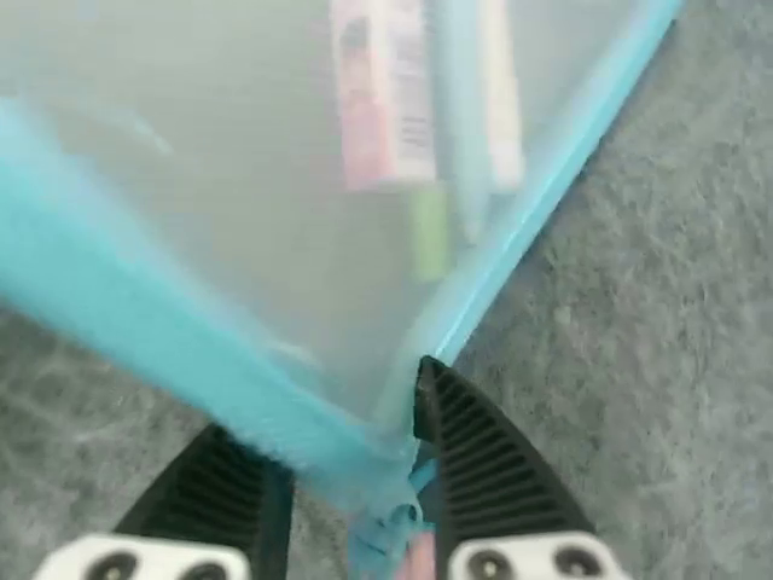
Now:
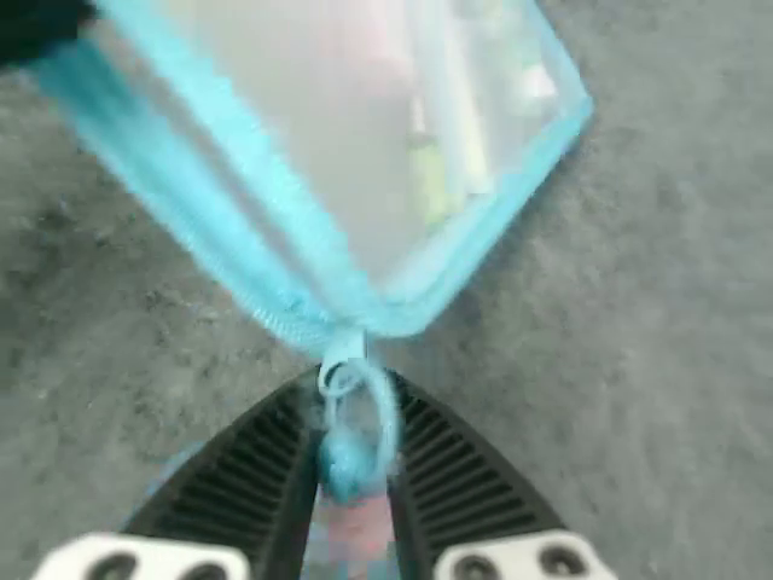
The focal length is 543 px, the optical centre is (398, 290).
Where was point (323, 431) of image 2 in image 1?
moved
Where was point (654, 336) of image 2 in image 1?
[715, 443]
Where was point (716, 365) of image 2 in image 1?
out of view
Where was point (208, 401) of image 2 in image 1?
hidden
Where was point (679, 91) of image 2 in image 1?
out of view
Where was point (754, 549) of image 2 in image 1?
out of view
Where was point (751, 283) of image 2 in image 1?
out of view
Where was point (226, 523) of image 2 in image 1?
on the gripper
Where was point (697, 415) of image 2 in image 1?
[753, 543]
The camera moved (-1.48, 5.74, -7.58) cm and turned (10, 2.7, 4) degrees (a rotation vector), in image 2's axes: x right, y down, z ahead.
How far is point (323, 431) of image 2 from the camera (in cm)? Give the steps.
In image 1: it moved, so can't triangulate
Depth: about 11.4 cm
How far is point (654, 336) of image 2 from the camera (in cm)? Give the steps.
In image 1: (715, 443)
Lens distortion: small
Without the rotation = (715, 443) rotated by (-10, -2.7, -4) degrees = (714, 523)
Parallax in y = 523 - 336 = 187 px
Pixels from centre = 523 - 290 = 233 px
Depth = (focal length * move down - pixels from centre * move ahead) / parallax = (543 * 5.74 - 233 * (-7.58)) / 187 = (3116.82 - (-1766.14)) / 187 = 4882.96 / 187 = 26.1 cm
